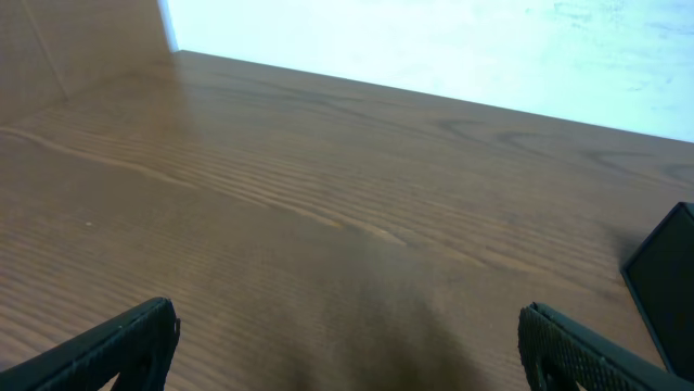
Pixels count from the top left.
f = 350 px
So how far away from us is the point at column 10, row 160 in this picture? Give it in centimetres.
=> The camera is 38.1 centimetres from the point at column 10, row 160.
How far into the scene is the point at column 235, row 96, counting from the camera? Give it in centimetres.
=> 53.5 centimetres from the camera.
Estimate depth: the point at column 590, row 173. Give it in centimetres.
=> 43.4 centimetres or so.
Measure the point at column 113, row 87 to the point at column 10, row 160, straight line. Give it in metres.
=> Close to 0.201 metres.
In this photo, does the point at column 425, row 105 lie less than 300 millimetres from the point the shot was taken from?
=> no
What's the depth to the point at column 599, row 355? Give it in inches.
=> 2.6 inches or so.
